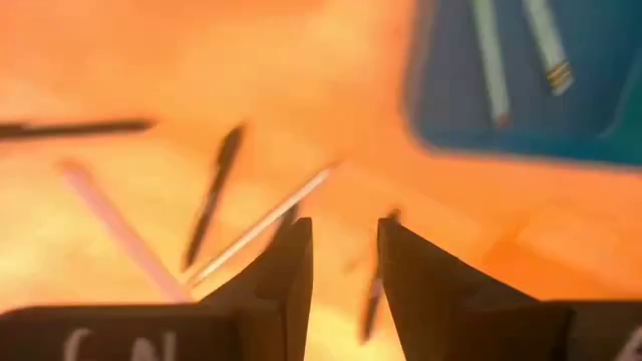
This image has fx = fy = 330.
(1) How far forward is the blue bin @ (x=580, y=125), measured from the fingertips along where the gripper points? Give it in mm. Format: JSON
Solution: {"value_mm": 155}
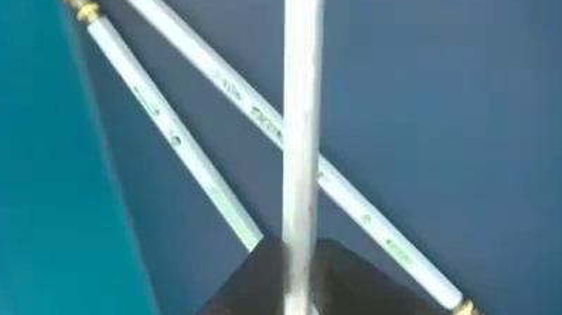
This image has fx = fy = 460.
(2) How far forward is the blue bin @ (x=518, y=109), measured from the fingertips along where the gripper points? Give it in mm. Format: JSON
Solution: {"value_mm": 35}
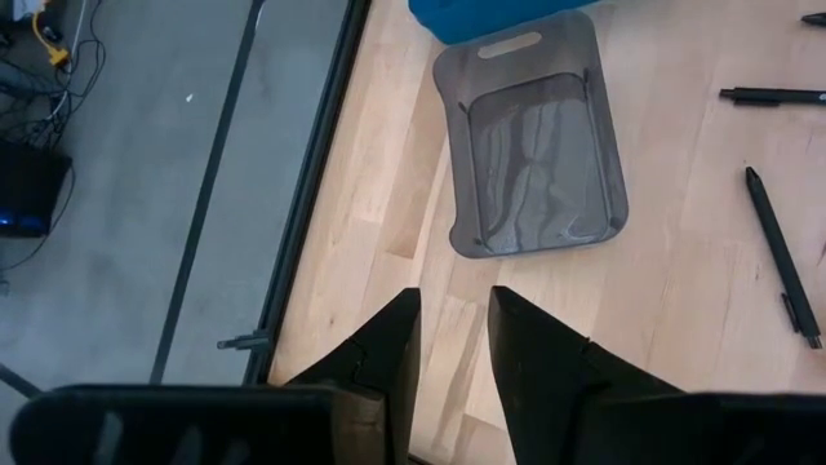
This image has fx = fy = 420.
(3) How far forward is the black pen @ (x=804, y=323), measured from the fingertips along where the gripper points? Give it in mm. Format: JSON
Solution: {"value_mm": 176}
